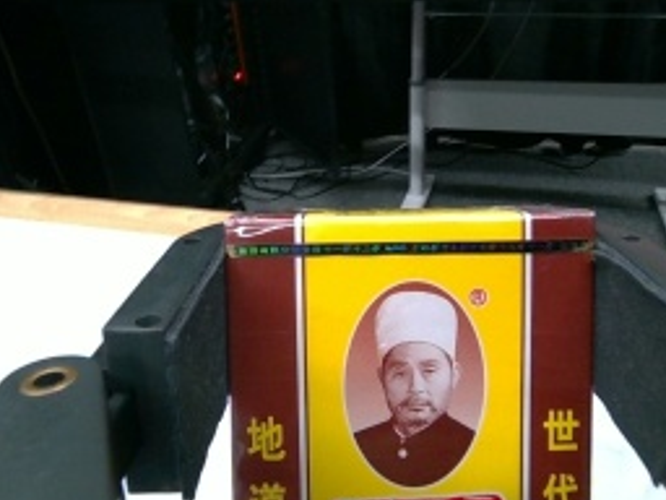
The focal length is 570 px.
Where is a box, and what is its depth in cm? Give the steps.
Location: (409, 313)
Edges: (230, 371), (589, 371)
Size in pixels = 589 - 230 = 359 px
Physical size ≈ 5.7 cm
Depth = focal length * physical size / size in pixels = 570 * 5.7 / 359 = 9.1 cm
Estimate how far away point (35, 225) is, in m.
0.44
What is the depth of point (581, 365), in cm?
9.0
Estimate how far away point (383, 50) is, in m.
1.99
